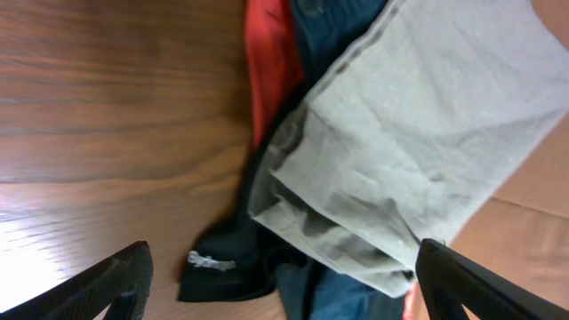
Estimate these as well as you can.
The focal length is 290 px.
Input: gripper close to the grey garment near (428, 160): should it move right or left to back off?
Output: Left.
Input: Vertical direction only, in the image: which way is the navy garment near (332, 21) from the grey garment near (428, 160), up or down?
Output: Up.
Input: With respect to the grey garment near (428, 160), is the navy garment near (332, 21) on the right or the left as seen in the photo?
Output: Left.
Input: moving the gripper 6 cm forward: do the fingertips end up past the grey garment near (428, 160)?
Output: Nope.
